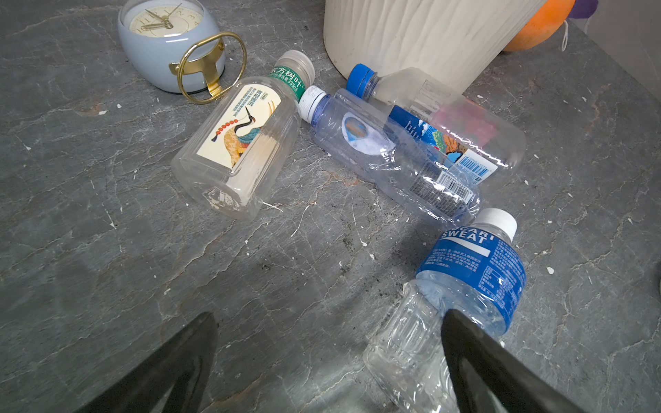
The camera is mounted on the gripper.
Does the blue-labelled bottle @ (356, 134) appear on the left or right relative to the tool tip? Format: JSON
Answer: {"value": "right"}
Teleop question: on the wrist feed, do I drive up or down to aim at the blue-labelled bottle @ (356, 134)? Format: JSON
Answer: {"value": "up"}
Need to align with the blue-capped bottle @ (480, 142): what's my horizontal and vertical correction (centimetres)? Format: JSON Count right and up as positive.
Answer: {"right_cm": 13.6, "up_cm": 3.4}
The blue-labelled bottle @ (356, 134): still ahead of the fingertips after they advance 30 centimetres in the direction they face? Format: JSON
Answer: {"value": false}
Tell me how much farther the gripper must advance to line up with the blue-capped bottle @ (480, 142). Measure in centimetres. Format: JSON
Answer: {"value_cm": 14.1}
